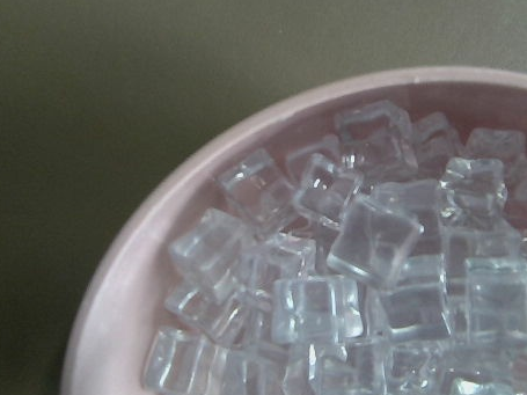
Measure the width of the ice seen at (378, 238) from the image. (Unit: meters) Looks like 0.022 meters.
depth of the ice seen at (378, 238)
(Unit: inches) About 6.7 inches from the camera.
